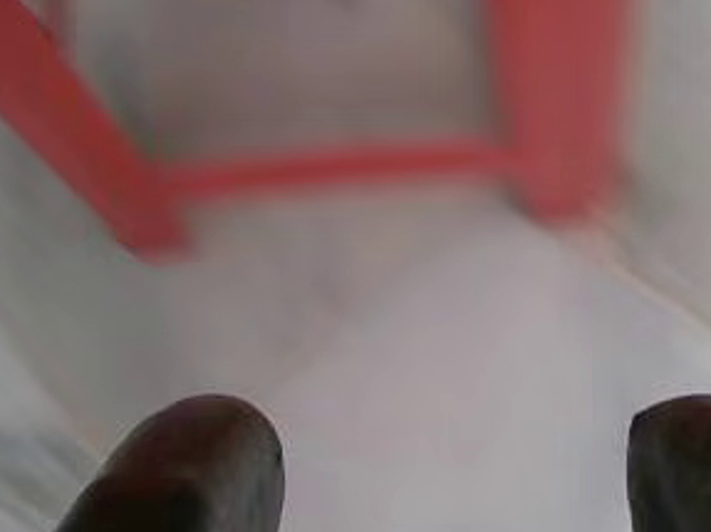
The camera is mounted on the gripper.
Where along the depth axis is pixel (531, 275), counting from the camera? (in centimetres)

64.0 centimetres.

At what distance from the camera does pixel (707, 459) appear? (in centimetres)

8.2 centimetres.

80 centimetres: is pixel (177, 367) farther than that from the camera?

No.

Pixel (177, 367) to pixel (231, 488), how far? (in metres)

0.588 metres.

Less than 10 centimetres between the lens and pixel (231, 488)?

Yes.

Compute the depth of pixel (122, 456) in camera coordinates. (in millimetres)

83 millimetres.

